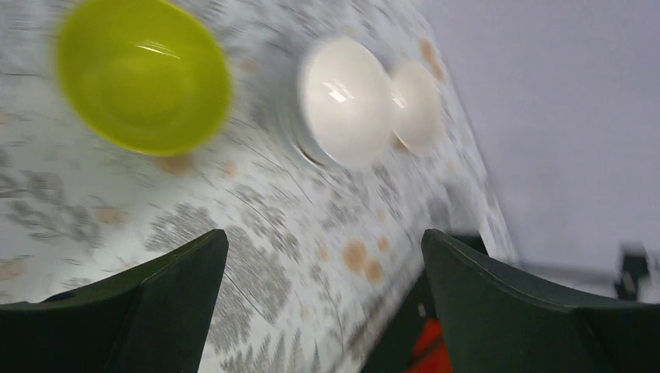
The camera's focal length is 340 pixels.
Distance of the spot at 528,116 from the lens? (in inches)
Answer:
approx. 21.8 in
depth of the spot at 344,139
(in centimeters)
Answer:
approx. 31.8 cm
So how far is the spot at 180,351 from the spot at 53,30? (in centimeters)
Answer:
approx. 26.1 cm
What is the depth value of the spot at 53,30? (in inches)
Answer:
approx. 9.3 in
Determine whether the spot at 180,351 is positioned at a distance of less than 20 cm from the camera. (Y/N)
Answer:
Y
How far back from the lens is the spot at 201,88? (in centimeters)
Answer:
approx. 27.5 cm
